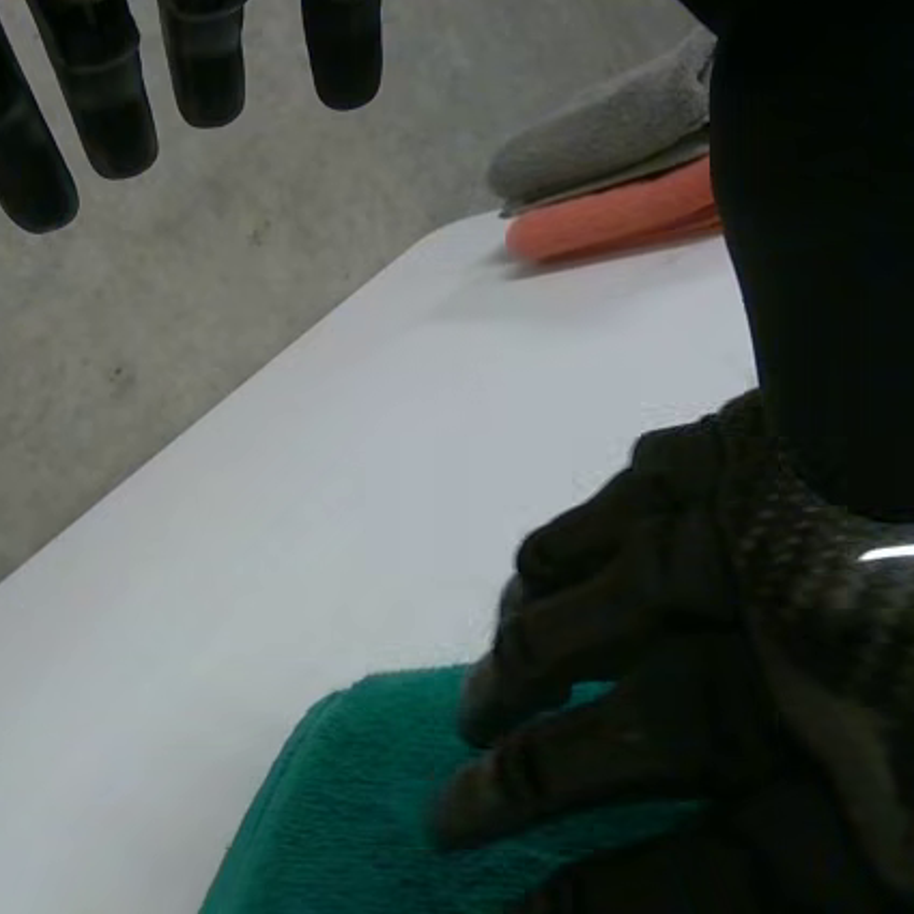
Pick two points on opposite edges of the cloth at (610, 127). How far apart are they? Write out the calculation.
Physical span ≈ 6.7 cm
Opposite edges: (590, 93), (638, 175)
Apparent span = √((638 - 590)² + (175 - 93)²) = 95 px
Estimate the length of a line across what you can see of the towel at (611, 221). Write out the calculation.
Physical span ≈ 4.5 cm
Opposite edges: (604, 191), (619, 249)
Apparent span = √((619 - 604)² + (249 - 191)²) = 60 px
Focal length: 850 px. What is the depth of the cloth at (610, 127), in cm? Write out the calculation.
Distance from the camera = focal length · physical span / apparent span = 850 · 6.7 / 95 = 59.9 cm
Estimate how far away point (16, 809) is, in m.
0.371
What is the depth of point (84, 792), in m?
0.359
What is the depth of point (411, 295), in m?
0.782
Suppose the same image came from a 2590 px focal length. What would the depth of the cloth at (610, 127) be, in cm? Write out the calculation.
Distance from the camera = focal length · physical span / apparent span = 2590 · 6.7 / 95 = 182.7 cm
